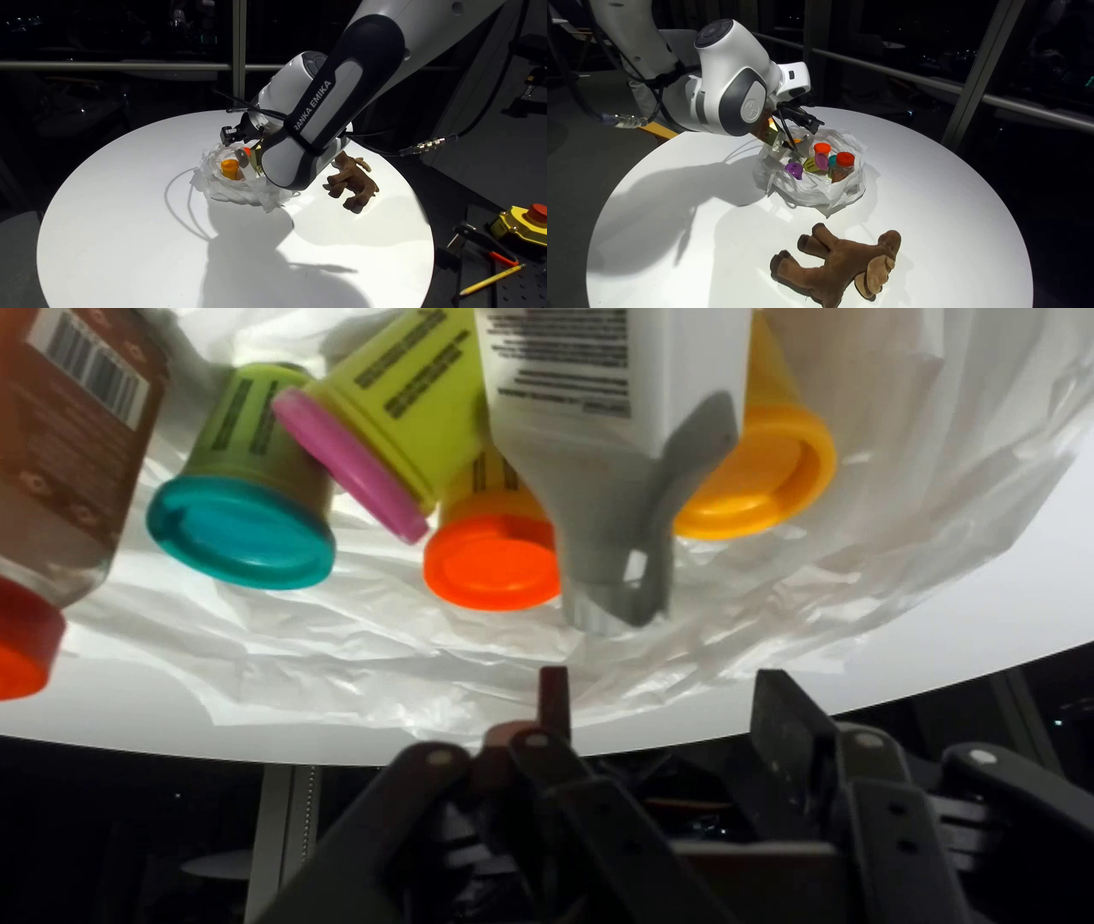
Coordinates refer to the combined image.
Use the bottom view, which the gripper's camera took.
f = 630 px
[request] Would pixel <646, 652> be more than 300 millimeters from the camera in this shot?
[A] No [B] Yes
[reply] [A] No
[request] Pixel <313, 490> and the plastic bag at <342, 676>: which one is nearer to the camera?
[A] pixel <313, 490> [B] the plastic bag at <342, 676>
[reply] [A] pixel <313, 490>
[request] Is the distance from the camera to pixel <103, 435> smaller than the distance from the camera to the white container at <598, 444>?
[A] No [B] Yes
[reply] [A] No
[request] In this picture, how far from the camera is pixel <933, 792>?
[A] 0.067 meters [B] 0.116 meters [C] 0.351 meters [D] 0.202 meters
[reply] [B] 0.116 meters
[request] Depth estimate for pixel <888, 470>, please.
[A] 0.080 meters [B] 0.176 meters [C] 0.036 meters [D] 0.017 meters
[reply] [B] 0.176 meters
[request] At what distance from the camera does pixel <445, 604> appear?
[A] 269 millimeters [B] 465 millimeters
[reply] [A] 269 millimeters
